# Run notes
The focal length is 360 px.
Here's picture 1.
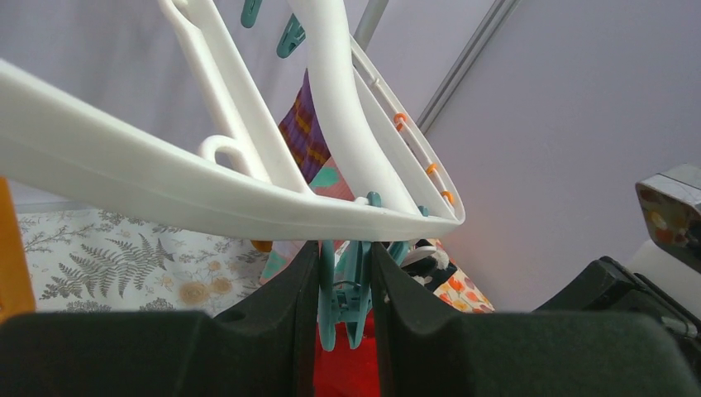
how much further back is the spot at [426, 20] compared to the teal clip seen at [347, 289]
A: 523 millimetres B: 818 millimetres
A
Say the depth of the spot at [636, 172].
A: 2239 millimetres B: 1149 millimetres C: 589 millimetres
C
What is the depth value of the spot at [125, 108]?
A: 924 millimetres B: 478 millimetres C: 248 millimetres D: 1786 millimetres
B
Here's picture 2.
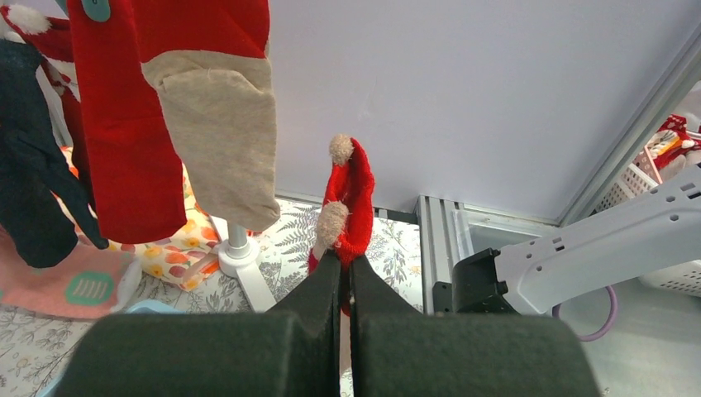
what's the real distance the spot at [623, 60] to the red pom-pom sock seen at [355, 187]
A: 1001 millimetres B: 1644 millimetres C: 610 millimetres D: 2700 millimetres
C
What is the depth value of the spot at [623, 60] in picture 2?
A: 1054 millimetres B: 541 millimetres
B
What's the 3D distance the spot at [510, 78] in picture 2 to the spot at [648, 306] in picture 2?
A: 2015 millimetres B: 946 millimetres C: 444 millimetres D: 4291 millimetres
C
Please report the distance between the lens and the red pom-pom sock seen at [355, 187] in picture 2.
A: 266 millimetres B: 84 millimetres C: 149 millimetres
C
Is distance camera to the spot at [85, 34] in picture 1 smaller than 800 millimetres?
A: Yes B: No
A
